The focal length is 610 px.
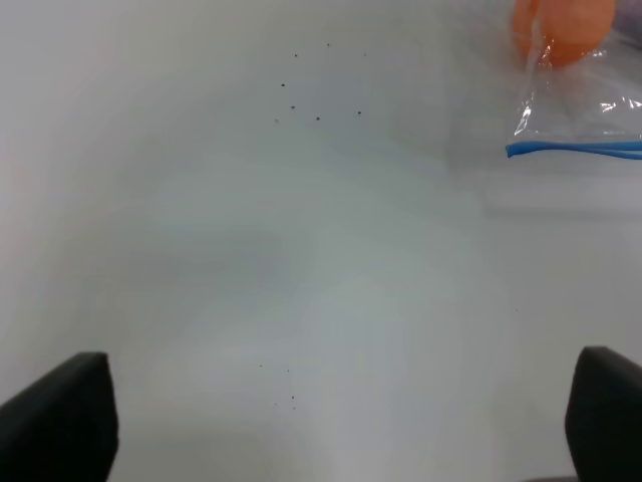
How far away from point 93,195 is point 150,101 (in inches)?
3.97

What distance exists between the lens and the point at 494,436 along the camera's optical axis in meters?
0.332

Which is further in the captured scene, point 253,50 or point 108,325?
point 253,50

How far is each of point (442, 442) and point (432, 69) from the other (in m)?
0.318

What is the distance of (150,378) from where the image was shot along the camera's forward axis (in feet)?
1.167

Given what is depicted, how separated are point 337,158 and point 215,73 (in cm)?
14.1

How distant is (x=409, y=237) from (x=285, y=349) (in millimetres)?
117

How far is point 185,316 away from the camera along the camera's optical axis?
0.379m

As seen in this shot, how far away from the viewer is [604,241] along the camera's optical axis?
411mm

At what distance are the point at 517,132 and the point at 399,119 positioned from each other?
9.1cm

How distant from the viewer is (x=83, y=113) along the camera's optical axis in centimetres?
48.7

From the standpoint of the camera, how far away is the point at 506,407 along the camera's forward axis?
0.342 m

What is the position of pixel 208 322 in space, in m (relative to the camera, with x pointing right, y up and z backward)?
(-0.073, -0.048, -0.377)

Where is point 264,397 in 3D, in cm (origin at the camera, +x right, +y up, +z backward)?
(-3.5, -8.7, -34.7)

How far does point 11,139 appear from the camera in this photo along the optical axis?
0.471 metres

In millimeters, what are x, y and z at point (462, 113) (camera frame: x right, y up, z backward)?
(109, 104, -487)

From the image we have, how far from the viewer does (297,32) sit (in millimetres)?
548

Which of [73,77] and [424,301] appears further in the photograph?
[73,77]

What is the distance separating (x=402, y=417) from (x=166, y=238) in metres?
0.197

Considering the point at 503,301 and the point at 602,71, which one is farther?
the point at 602,71

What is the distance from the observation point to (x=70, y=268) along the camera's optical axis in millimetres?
402
